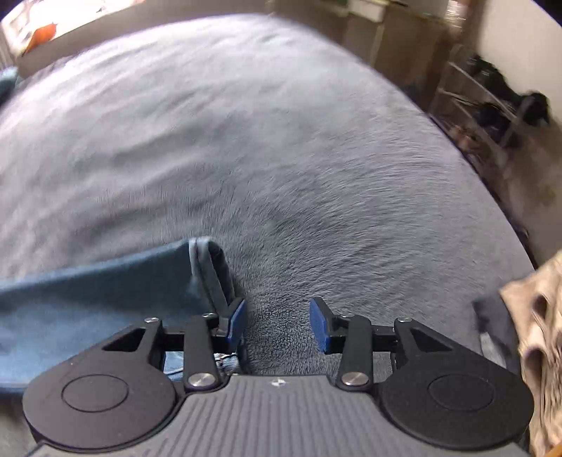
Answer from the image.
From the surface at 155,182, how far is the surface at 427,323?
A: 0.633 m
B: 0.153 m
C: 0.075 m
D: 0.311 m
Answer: D
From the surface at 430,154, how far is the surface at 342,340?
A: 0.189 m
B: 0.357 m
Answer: B
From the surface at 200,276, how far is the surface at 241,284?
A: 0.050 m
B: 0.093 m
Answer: A
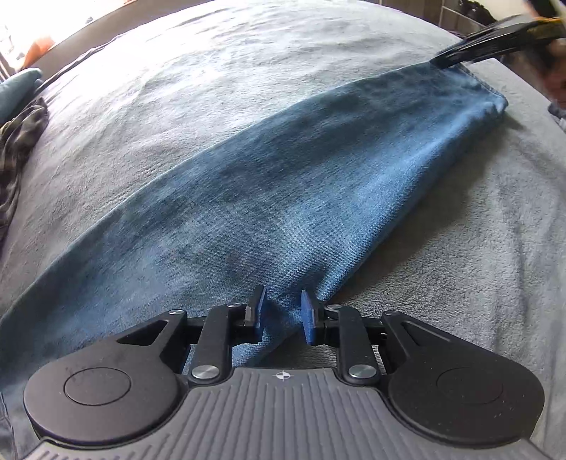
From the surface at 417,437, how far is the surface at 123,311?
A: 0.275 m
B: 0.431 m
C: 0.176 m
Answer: C
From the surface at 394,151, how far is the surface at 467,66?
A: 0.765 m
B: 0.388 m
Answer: B
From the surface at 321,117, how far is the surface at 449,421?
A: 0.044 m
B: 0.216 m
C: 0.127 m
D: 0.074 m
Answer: B
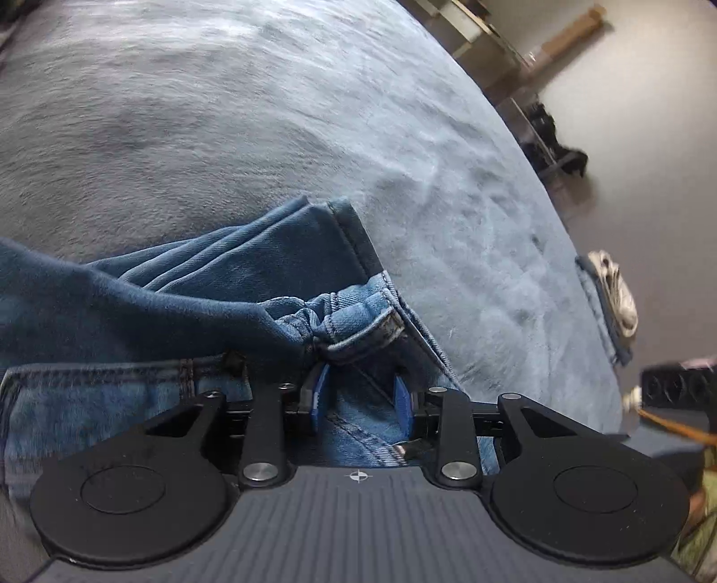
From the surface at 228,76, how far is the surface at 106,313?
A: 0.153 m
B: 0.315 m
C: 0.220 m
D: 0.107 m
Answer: C
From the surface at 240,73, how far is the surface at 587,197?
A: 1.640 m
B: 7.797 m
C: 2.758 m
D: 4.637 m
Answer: A
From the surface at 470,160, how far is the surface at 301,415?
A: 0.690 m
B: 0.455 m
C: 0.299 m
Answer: B
